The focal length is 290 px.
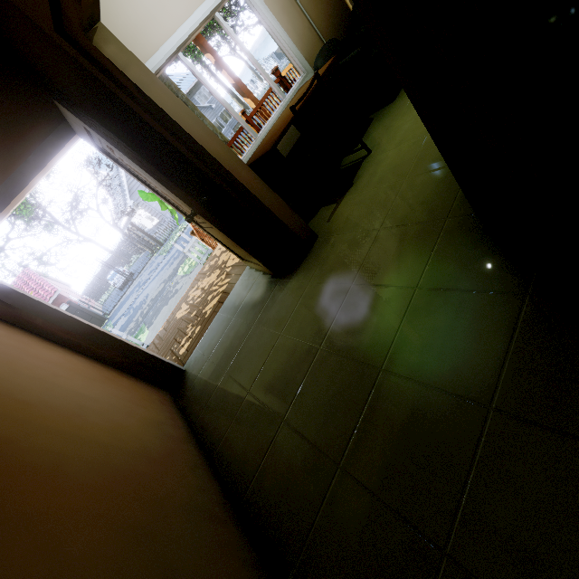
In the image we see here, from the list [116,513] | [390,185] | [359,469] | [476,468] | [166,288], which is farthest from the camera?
[166,288]

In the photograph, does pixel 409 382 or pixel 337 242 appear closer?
pixel 409 382

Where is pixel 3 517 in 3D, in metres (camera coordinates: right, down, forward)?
(-0.84, 0.67, 0.85)

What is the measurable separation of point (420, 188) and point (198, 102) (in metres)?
38.5

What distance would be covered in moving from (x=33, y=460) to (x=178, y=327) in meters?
3.34

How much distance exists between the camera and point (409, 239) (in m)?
1.88

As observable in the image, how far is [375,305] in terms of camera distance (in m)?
1.77

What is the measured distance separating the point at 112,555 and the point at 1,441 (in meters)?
0.65

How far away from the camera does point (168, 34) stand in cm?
304

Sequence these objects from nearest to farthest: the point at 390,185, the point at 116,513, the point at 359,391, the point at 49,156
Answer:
the point at 116,513
the point at 359,391
the point at 390,185
the point at 49,156

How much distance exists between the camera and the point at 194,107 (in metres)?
10.7

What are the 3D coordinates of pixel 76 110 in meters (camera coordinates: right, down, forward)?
(-1.43, -1.20, 1.94)

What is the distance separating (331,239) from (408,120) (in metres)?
1.44

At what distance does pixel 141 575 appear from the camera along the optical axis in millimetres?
914

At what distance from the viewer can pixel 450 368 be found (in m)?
1.25

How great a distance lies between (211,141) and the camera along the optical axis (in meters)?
2.20

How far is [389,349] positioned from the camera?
1.52 meters

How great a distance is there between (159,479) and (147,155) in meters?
2.73

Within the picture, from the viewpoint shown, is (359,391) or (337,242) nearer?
(359,391)

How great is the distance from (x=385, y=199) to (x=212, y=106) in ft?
114

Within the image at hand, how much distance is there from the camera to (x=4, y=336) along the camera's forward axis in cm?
214

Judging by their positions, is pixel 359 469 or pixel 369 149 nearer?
pixel 359 469

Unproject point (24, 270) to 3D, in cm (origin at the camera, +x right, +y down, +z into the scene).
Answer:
(-2347, -164, 2567)
